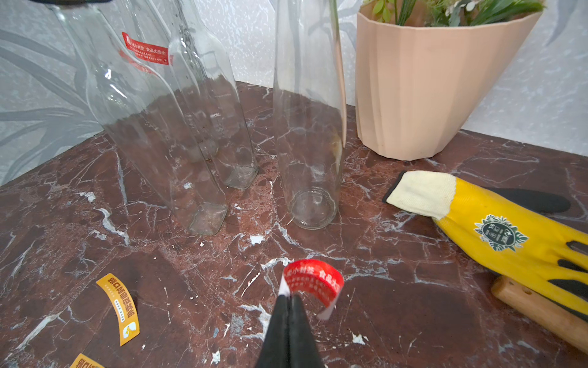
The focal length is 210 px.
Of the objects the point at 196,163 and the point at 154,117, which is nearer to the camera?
the point at 154,117

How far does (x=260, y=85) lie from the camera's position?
637mm

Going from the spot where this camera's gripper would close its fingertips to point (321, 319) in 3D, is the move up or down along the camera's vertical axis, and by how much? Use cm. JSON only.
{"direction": "down", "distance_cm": 8.2}

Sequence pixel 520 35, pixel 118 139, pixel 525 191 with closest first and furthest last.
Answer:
pixel 118 139, pixel 520 35, pixel 525 191

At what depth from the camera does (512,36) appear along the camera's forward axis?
0.20 m

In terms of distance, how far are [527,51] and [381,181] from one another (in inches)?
10.89

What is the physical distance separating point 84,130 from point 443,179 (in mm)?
825

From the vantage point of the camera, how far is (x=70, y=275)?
28.4 cm

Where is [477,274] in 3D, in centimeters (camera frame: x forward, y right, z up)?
(23.0, 21.2, -9.2)

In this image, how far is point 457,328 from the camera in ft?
0.66

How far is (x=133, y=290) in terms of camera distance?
0.855 ft

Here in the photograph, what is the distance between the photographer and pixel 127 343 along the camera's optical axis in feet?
0.74

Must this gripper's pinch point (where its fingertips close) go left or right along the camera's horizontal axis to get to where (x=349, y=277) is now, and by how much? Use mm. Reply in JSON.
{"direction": "right", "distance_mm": 72}

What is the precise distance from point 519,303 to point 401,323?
10.9cm

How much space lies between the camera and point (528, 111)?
34.4 centimetres

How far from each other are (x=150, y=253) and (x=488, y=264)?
41.6 cm

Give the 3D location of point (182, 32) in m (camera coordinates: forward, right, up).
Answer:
(0.209, -0.106, 0.144)

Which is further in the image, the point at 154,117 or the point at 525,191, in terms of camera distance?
the point at 525,191

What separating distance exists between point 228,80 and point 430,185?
0.30 m

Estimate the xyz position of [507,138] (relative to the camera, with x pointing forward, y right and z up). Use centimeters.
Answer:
(36.7, 39.3, 7.9)

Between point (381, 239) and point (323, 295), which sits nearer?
point (323, 295)

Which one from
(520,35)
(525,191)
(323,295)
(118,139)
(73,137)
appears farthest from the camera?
(73,137)

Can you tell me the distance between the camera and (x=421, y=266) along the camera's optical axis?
0.24 meters

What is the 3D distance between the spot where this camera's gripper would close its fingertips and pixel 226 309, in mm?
176

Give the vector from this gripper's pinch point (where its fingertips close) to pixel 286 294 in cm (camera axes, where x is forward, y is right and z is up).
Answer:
(1.0, -0.1, -0.1)

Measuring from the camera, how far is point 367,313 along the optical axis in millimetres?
218

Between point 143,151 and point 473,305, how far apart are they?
0.36m
